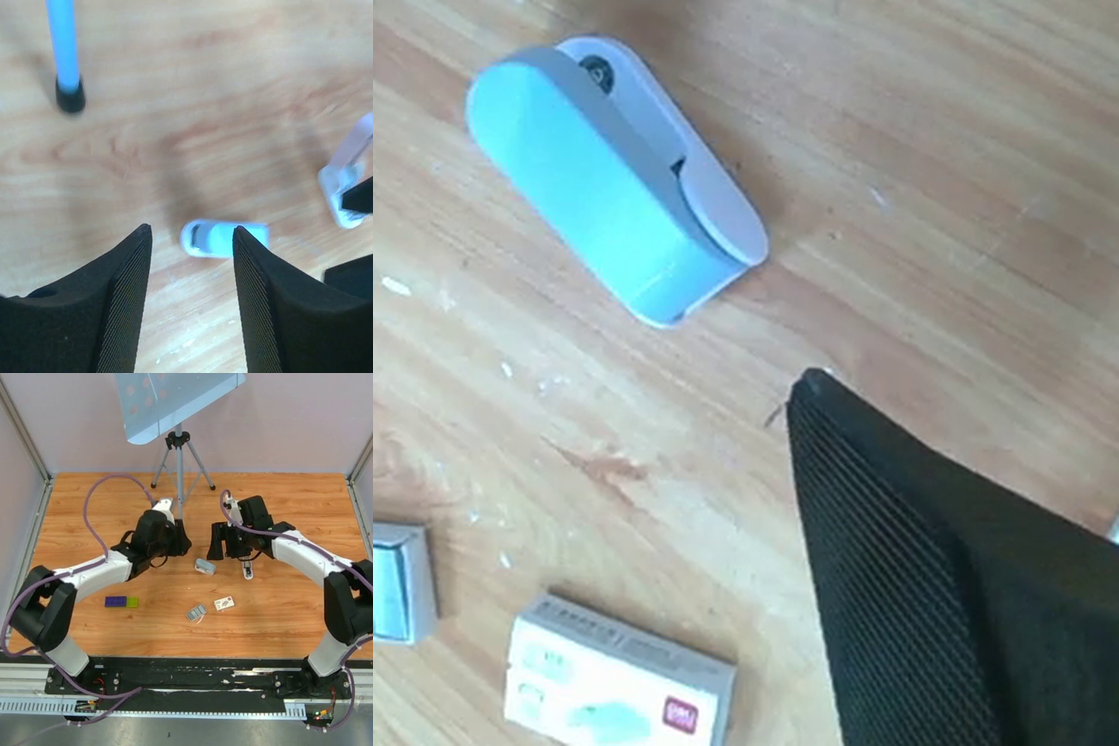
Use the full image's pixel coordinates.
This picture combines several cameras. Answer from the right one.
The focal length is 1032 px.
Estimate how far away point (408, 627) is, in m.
0.28
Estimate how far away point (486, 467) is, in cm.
27.4
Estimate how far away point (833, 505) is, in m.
0.12
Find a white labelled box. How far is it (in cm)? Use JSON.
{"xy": [620, 692], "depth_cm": 24.9}
